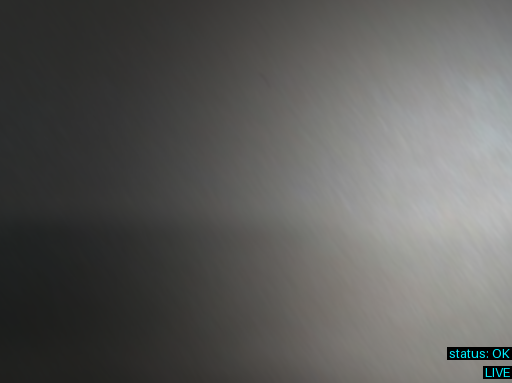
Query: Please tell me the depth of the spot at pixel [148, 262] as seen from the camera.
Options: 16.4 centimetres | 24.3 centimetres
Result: 16.4 centimetres
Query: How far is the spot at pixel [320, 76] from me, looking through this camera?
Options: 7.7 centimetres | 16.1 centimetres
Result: 16.1 centimetres
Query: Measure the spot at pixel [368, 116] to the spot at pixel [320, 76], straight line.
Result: 1.7 centimetres
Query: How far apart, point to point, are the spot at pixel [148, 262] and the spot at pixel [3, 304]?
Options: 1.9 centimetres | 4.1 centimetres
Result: 4.1 centimetres
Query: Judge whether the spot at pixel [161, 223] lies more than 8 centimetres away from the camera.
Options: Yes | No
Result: Yes
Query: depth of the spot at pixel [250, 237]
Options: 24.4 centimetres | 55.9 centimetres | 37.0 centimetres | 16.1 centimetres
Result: 16.1 centimetres
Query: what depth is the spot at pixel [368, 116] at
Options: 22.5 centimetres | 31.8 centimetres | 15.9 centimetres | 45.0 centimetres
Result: 15.9 centimetres
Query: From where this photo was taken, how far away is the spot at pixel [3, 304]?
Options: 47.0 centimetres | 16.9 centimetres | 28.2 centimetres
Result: 16.9 centimetres
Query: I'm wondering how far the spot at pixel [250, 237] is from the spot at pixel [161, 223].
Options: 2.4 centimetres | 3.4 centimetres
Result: 2.4 centimetres
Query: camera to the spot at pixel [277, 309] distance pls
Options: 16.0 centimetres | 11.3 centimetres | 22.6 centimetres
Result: 16.0 centimetres
